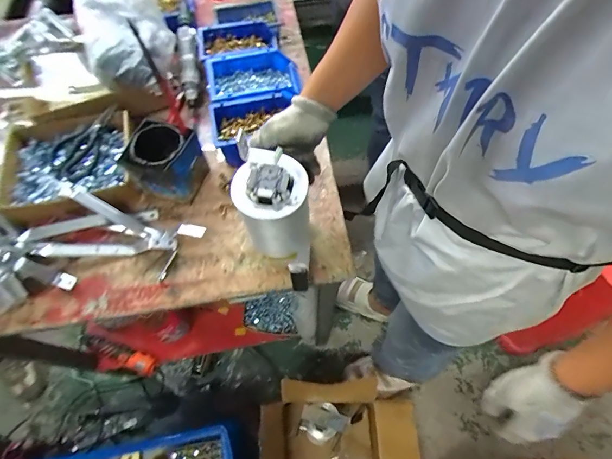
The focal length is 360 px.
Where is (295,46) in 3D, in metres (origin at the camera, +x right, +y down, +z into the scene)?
(-0.024, -0.432, 0.843)

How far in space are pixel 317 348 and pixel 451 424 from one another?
1.624 feet

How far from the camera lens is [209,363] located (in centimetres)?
116.2

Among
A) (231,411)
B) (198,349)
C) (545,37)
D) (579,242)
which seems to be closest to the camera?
(545,37)

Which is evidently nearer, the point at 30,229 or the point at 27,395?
the point at 30,229

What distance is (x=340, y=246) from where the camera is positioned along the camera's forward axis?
1.939ft

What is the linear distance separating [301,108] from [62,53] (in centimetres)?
72.9

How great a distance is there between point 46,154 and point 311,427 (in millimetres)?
924

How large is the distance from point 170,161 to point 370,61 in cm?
33.5

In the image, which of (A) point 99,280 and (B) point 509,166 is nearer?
(B) point 509,166

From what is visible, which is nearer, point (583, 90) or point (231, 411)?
point (583, 90)

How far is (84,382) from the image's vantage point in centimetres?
121.0

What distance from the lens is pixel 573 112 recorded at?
0.651 ft

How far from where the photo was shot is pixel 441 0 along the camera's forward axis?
0.24m

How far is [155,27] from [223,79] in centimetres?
17.0

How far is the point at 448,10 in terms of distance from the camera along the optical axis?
0.24 meters

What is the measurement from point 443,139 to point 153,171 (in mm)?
445

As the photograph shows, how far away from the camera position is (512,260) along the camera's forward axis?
420 mm

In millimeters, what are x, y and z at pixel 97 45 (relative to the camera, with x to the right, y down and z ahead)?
(-404, -356, 690)

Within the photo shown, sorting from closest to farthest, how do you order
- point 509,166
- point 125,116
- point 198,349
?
point 509,166 → point 125,116 → point 198,349

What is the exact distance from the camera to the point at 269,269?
57.9 cm

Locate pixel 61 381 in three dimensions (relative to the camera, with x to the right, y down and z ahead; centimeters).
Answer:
(-81.7, 50.8, 119.0)

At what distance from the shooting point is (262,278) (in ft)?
1.88
